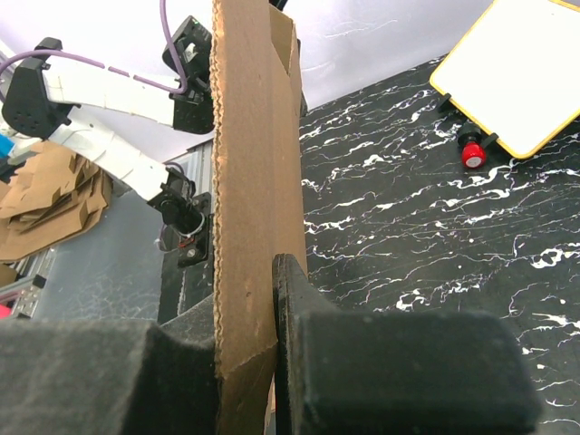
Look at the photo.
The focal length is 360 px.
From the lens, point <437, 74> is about 73.6 centimeters away.
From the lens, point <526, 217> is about 52.7 centimeters away.
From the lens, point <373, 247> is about 59.6 centimeters away.
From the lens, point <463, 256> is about 52.8 centimeters away.
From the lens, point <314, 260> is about 62.5 centimeters away.
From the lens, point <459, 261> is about 52.6 centimeters away.
